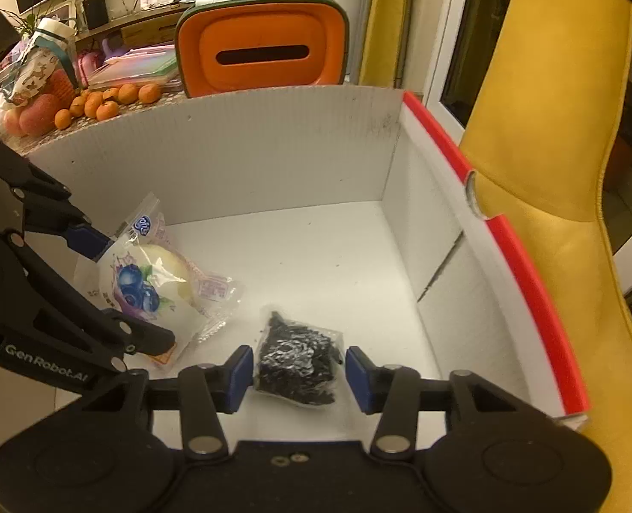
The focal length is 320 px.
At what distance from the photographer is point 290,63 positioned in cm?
31.4

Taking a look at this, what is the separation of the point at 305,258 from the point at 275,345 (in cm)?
10.1

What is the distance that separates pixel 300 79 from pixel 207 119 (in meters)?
0.20

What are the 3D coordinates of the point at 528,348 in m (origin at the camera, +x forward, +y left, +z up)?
(0.106, -0.087, -0.035)

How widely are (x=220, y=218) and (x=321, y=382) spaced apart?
167 mm

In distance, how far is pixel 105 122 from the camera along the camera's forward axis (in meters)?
0.16

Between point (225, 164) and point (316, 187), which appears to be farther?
point (316, 187)

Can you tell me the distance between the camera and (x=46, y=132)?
367 mm

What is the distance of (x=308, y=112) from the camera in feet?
0.64

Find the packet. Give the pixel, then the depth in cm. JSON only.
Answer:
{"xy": [154, 281], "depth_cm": 16.6}

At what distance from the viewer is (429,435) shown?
15.9cm

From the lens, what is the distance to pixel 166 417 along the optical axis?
162mm

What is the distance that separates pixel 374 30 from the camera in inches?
43.66

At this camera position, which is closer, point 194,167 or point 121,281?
point 121,281

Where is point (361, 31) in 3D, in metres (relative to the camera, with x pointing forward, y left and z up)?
(1.159, -0.213, 1.014)

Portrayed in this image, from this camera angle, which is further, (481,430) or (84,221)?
(84,221)

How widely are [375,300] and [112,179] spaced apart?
0.21m

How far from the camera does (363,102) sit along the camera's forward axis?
0.19 metres
